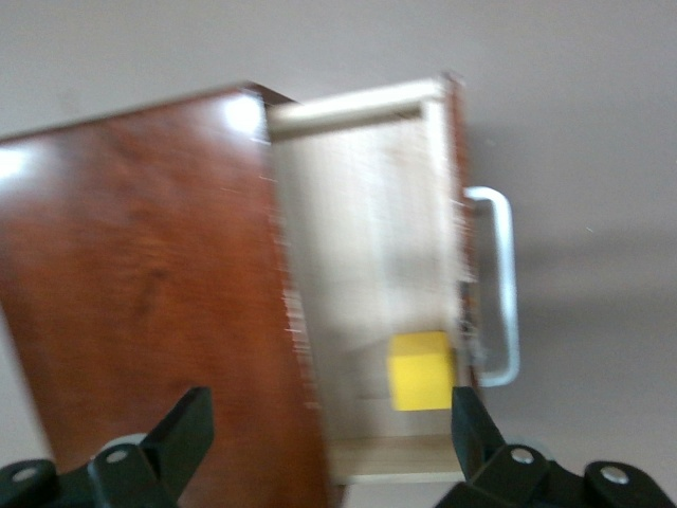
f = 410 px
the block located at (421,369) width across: 0.047 m.
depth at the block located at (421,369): 0.298 m.
